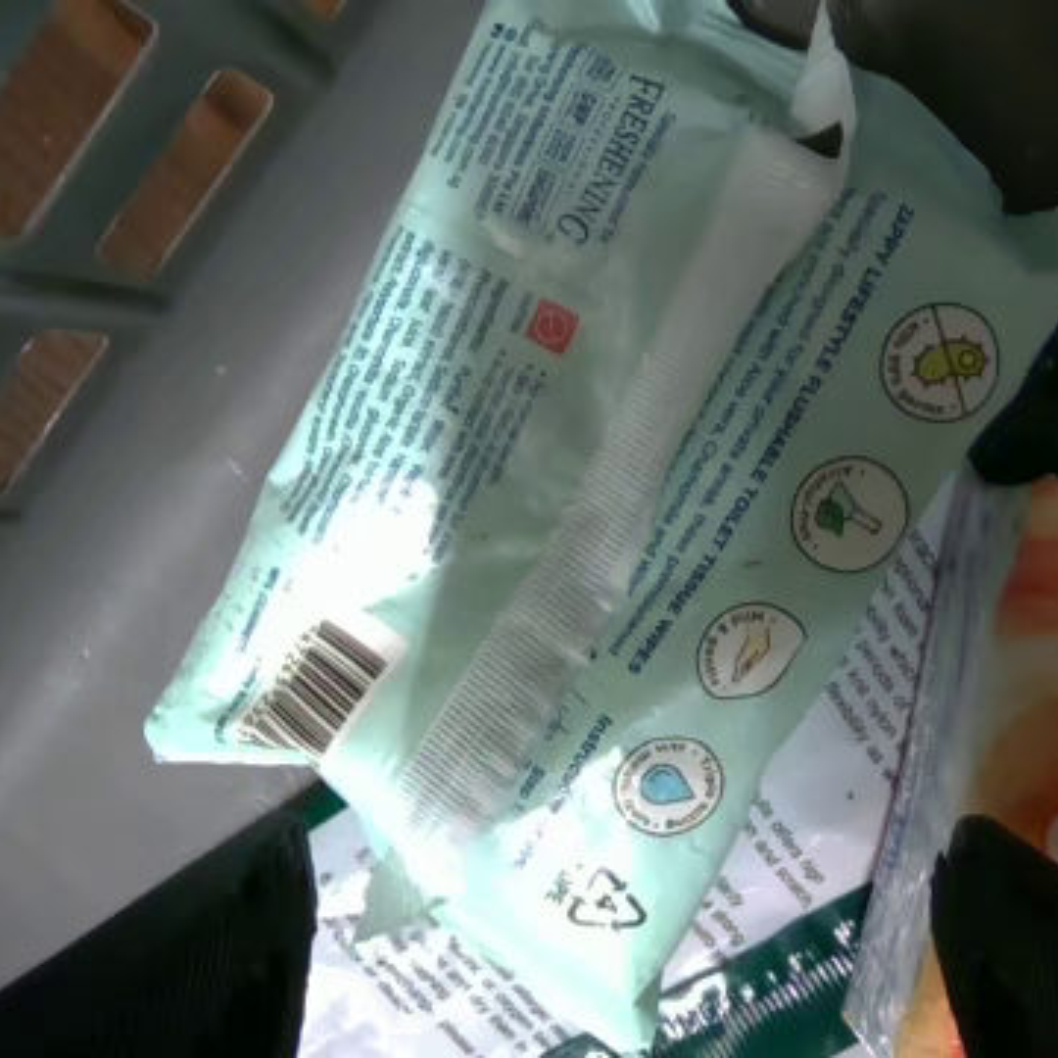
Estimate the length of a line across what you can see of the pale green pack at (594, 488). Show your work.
True size ~ 10.8 cm
Edge pixels: (388, 844), (842, 61)
Size in pixels = sqrt((842 - 388)**2 + (844 - 61)**2) = 905 px
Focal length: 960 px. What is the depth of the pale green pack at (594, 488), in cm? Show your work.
Depth = focal length * true size / size in pixels = 960 * 10.8 / 905 = 11.5 cm
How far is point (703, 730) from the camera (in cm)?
11.0
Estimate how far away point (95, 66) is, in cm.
8.6
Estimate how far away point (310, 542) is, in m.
0.122
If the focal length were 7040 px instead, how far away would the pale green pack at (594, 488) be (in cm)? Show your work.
Depth = focal length * true size / size in pixels = 7040 * 10.8 / 905 = 84.0 cm
